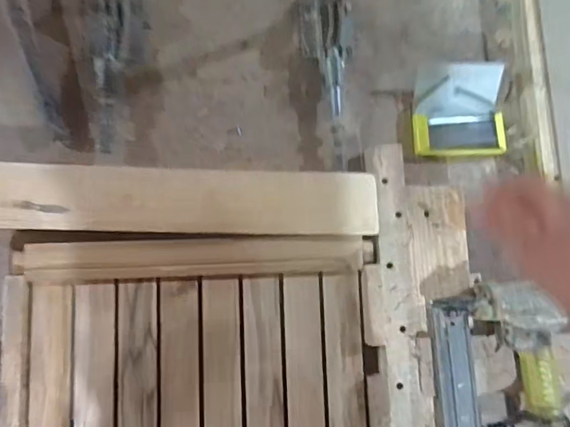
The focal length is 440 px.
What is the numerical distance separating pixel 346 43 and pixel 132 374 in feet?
1.74

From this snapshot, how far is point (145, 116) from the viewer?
58.8 centimetres

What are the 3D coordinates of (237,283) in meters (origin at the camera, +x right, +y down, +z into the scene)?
(-0.060, 0.089, 0.560)

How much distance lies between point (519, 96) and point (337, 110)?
0.892 feet

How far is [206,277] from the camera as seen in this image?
1.822 ft

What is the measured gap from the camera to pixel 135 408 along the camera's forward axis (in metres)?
0.53

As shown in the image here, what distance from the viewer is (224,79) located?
0.61 metres

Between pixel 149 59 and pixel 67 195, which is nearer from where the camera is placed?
pixel 67 195

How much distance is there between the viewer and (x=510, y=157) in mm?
660

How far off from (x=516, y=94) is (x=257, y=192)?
0.41 m

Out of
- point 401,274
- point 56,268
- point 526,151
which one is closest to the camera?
point 56,268

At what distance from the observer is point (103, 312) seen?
53.5 cm

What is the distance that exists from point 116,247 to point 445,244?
0.42 m

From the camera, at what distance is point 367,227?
1.854ft

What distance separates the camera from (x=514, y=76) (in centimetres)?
66.9

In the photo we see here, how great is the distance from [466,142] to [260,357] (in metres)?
0.41

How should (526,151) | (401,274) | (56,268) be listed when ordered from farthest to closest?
(526,151) → (401,274) → (56,268)

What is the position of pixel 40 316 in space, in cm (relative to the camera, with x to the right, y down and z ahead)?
(-29.7, 12.5, 52.0)

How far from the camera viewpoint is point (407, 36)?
67.2cm

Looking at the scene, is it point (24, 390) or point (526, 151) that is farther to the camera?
point (526, 151)

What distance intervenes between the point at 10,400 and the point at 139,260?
0.699 ft

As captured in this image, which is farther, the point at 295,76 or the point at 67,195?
the point at 295,76

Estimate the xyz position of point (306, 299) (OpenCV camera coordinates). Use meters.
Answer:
(0.027, 0.110, 0.571)
